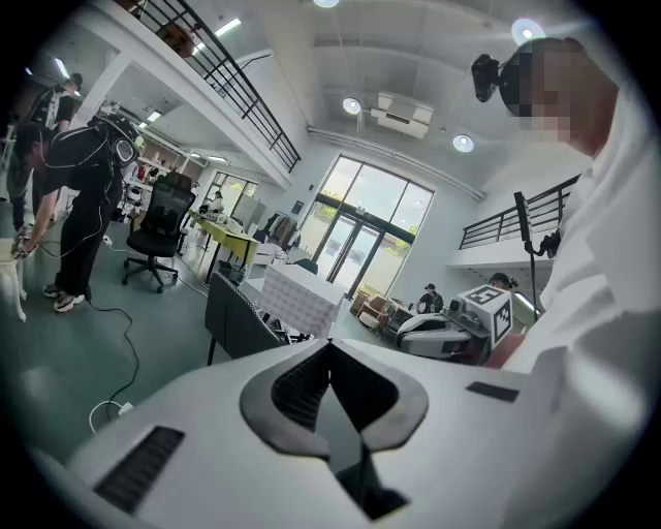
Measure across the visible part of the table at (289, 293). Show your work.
Real span ~ 69.6 cm
Endpoints: (265, 279), (335, 319)
Span in pixels = sqrt((335 - 265)**2 + (319 - 279)**2) = 81 px
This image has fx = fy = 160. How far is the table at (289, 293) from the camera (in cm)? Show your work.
Depth = focal length * real span / span in pixels = 160 * 69.6 / 81 = 137.5 cm
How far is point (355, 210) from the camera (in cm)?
489.3
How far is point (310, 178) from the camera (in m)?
4.97
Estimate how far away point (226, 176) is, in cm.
565.3
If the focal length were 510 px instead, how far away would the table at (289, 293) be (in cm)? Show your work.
Depth = focal length * real span / span in pixels = 510 * 69.6 / 81 = 438.2 cm
